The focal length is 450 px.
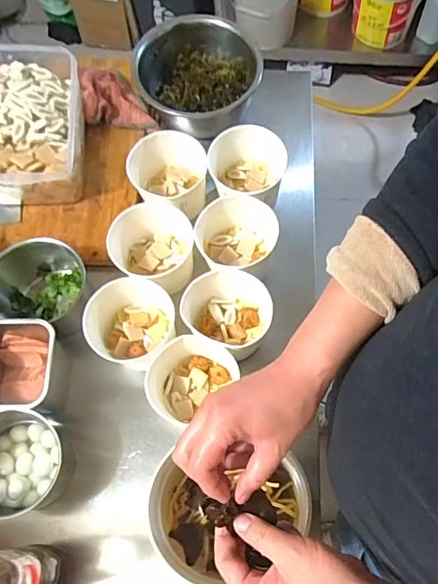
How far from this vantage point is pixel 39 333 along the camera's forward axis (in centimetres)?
66.2

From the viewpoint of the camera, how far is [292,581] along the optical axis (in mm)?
321

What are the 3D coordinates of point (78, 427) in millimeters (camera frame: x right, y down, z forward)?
(-214, 215, 699)

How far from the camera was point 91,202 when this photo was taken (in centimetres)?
79.5

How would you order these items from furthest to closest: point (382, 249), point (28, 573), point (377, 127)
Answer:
point (377, 127) > point (28, 573) > point (382, 249)

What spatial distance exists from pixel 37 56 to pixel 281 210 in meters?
0.442

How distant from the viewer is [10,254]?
2.236 ft

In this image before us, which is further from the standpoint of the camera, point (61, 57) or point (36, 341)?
point (61, 57)

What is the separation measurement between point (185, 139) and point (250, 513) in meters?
0.572

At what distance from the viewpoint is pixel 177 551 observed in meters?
0.451

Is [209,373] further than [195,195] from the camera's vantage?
No

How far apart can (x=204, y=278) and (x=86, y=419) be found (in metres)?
0.291

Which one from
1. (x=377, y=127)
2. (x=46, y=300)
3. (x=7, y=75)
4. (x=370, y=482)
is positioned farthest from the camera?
(x=377, y=127)

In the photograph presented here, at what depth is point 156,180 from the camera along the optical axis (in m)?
0.805

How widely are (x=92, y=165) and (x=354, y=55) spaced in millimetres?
1526

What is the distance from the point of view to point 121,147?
0.836 meters

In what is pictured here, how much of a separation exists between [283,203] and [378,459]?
0.566 meters

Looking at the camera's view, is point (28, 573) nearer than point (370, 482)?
No

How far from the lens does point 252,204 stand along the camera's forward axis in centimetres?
70.3

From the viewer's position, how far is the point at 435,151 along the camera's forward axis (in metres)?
0.347

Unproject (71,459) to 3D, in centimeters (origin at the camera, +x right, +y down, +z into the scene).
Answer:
(-20.2, 23.6, 62.0)

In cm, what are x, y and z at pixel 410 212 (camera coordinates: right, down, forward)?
(15.1, -5.9, 35.7)

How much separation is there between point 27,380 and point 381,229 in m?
0.528
